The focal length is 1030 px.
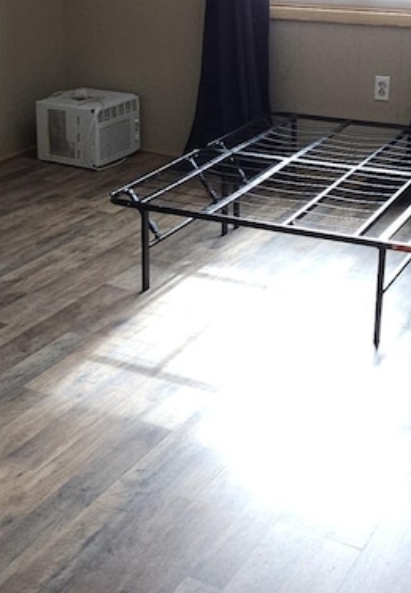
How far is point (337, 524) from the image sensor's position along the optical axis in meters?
2.49

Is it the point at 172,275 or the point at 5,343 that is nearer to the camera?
the point at 5,343

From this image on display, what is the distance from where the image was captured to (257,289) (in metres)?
3.94

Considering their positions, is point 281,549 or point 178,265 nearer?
point 281,549

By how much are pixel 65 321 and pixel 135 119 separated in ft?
7.54

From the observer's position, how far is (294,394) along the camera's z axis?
123 inches

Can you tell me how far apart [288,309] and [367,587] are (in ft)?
5.21

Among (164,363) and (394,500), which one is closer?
(394,500)

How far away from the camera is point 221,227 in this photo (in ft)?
15.0

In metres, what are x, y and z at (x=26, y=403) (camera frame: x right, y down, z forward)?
(-0.53, 0.32, 3.02)

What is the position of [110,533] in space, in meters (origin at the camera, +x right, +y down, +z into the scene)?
(-0.23, 0.56, 2.43)

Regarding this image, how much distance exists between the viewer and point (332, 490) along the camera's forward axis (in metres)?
2.63

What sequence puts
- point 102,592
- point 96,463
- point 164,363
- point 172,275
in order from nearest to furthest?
point 102,592 → point 96,463 → point 164,363 → point 172,275

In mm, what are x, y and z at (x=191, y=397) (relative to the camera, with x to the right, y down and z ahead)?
(-44, 300, 3092)

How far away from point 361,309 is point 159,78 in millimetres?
2386

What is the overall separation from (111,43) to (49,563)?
3982 millimetres

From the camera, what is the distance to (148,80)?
568 cm

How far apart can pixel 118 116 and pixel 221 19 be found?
2.48 feet

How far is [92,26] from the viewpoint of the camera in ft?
18.9

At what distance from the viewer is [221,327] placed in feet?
11.7

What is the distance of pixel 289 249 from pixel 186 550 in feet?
7.21

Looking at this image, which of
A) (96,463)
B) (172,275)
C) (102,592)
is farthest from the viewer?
(172,275)

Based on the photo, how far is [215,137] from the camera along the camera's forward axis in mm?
5436
